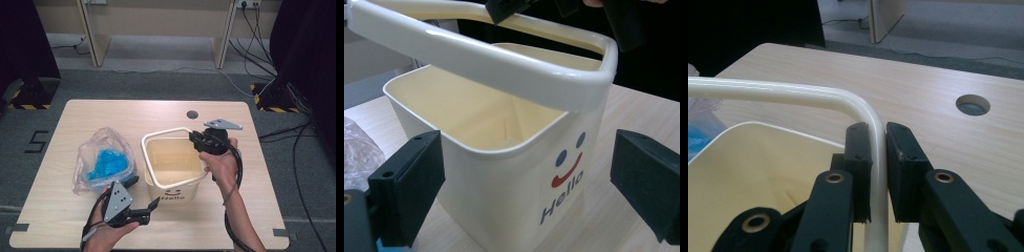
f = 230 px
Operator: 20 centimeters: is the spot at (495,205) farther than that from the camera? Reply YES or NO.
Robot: NO
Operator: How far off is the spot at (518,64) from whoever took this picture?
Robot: 10.7 centimeters
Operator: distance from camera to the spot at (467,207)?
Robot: 18.2 centimeters
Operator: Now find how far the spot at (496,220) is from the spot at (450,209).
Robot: 8.8 centimeters
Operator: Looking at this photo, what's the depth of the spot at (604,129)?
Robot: 35.7 centimeters
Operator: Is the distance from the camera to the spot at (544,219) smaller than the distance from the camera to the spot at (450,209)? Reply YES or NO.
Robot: YES
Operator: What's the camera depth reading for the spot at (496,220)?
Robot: 16.3 centimeters
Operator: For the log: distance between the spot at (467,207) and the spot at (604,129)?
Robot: 25.9 centimeters
